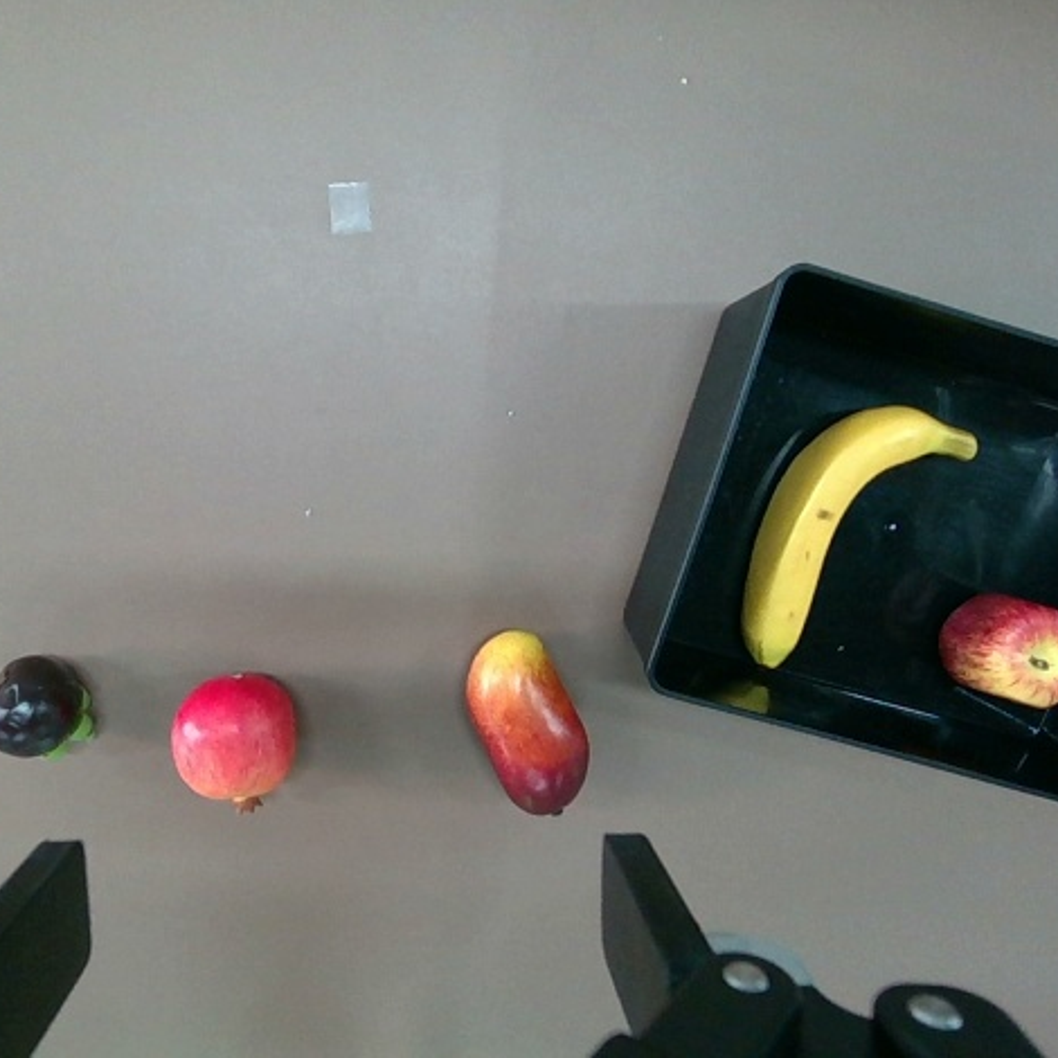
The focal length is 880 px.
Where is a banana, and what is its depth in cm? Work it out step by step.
Location: (885, 437)
Edges: (743, 607), (924, 413)
Span in the image = √((924 - 743)² + (607 - 413)²) = 265 px
Physical span ≈ 15.7 cm
Distance from the camera = focal length × physical span / span in the image = 880 × 15.7 / 265 = 52.1 cm
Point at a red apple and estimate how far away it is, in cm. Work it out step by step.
Location: (1007, 647)
Edges: (1002, 695), (1028, 602)
Span in the image = √((1028 - 1002)² + (695 - 602)²) = 97 px
Physical span ≈ 5.8 cm
Distance from the camera = focal length × physical span / span in the image = 880 × 5.8 / 97 = 52.6 cm
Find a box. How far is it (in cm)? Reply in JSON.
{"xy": [816, 347], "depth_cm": 55.1}
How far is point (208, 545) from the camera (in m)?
0.564
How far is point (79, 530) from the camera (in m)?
0.562
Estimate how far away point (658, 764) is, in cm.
59.5
